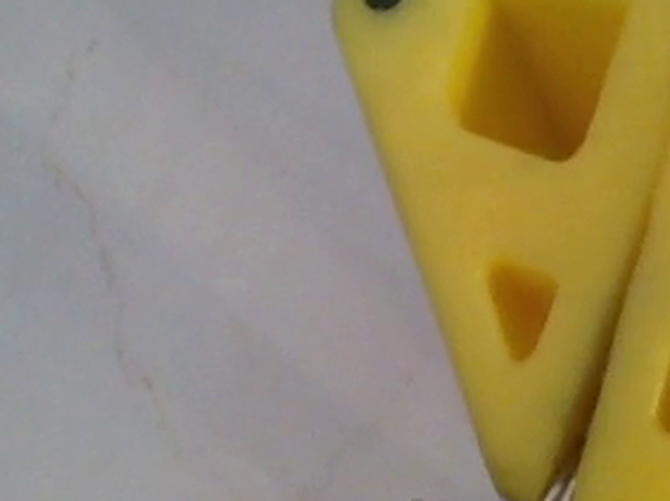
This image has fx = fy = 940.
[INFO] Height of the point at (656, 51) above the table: 0.184 m.
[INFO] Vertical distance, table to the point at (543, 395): 0.174 m.
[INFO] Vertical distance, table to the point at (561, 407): 0.173 m.
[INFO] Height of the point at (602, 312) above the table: 0.176 m.
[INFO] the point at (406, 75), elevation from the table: 0.184 m.
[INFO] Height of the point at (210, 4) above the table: 0.000 m.
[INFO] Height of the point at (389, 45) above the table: 0.185 m.
